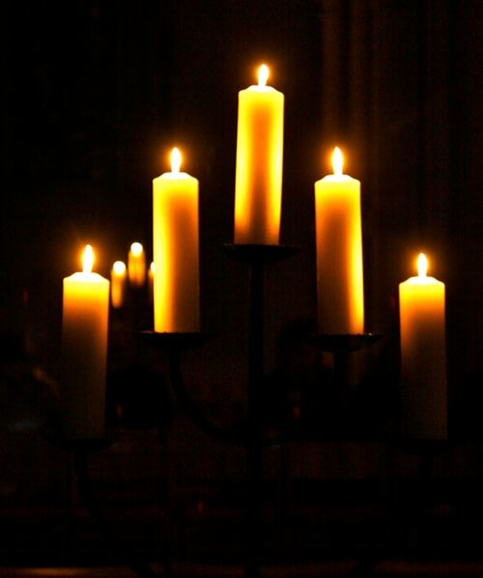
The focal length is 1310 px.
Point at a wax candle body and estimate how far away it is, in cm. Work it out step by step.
Position in the image: (259, 165)
Edges: (256, 243), (262, 87)
Apparent span = √((262 − 256)² + (243 − 87)²) = 156 px
True span ≈ 20.6 cm
Depth = focal length × true span / apparent span = 1310 × 20.6 / 156 = 173.0 cm
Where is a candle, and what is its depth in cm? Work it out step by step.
Position in the image: (84, 352)
Edges: (82, 438), (88, 245)
Apparent span = √((88 − 82)² + (438 − 245)²) = 193 px
True span ≈ 25.7 cm
Depth = focal length × true span / apparent span = 1310 × 25.7 / 193 = 174.4 cm
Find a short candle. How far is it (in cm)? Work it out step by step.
Position in the image: (423, 356)
Edges: (420, 253), (425, 438)
Apparent span = √((425 − 420)² + (438 − 253)²) = 185 px
True span ≈ 24.6 cm
Depth = focal length × true span / apparent span = 1310 × 24.6 / 185 = 174.2 cm
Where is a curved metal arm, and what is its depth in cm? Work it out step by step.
Position in the image: (196, 408)
Edges: (168, 354), (241, 445)
Apparent span = √((241 − 168)² + (445 − 354)²) = 117 px
True span ≈ 15.7 cm
Depth = focal length × true span / apparent span = 1310 × 15.7 / 117 = 175.8 cm
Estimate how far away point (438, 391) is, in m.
1.744
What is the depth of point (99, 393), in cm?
175.1
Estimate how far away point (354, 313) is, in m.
1.759
